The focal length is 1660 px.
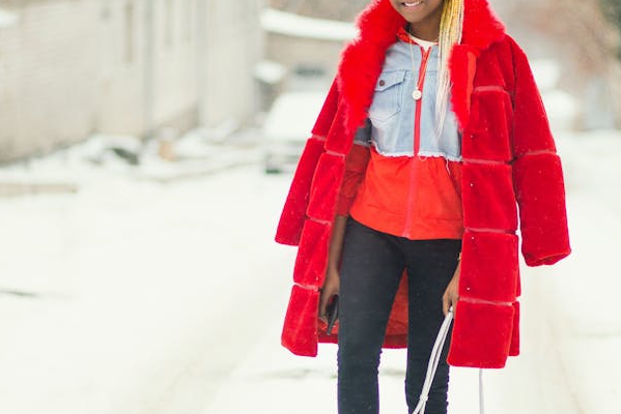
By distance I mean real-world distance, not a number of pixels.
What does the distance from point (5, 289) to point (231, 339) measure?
2397mm

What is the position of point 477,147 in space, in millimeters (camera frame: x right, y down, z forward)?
(471, -169, 4682)

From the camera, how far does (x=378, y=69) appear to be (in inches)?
189

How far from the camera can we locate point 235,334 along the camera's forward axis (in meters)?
9.79

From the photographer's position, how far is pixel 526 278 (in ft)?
41.9

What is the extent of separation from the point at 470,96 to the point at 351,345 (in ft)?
2.60

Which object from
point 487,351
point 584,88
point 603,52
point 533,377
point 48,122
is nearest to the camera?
point 487,351

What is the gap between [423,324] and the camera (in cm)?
487

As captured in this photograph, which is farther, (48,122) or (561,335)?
(48,122)

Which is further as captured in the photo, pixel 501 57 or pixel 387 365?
pixel 387 365

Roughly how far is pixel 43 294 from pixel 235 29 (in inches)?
1611

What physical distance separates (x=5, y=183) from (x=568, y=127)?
47474 mm

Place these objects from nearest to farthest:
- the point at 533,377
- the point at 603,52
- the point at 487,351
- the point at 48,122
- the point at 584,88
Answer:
the point at 487,351, the point at 533,377, the point at 48,122, the point at 603,52, the point at 584,88

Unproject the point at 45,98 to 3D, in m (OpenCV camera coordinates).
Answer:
(-4.65, -1.90, 29.57)

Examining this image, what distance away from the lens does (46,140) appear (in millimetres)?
29672

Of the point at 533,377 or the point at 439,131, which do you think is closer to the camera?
the point at 439,131

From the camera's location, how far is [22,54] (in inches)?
1107

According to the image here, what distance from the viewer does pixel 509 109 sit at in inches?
187

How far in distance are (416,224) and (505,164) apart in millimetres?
304

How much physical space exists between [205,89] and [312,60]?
12.0 metres

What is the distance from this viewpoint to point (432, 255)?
4763 millimetres

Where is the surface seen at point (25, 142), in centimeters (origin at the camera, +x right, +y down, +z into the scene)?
(-478, -109, 2836)

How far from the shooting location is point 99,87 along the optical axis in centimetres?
3322
